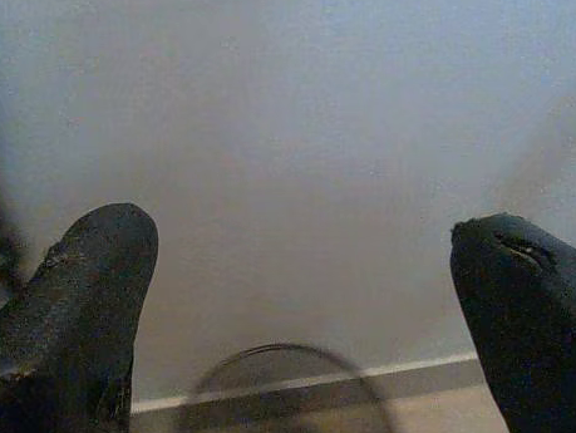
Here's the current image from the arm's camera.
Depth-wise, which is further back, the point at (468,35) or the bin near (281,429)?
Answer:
bin near (281,429)
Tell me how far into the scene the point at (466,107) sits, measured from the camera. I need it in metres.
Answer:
0.504
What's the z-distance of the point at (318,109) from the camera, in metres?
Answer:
0.478
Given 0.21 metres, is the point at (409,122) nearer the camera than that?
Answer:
No.
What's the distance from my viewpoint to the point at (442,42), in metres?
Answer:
0.452
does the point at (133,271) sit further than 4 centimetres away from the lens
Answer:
Yes.
